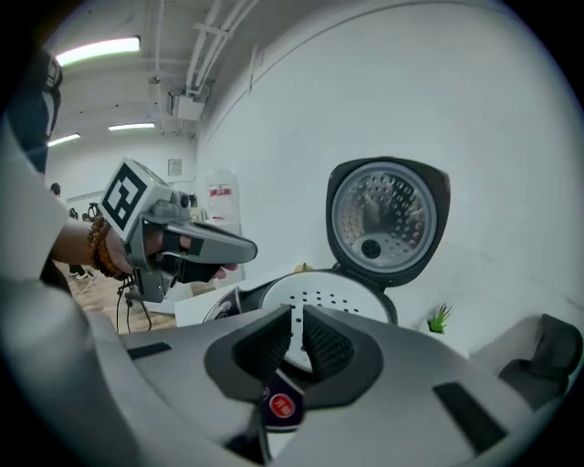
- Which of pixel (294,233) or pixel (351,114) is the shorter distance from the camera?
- From the camera's viewpoint, the closer of pixel (294,233) and pixel (351,114) is pixel (351,114).
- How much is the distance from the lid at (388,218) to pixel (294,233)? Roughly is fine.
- In the real scene, the lid at (388,218) and pixel (294,233) are separated by 0.53 metres, point to point.
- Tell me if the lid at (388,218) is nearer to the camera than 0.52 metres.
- yep
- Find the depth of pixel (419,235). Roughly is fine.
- From the lens, pixel (419,235) is about 0.21 metres away.
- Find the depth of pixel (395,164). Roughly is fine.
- In this image, the depth of pixel (395,164) is roughly 0.20 metres.
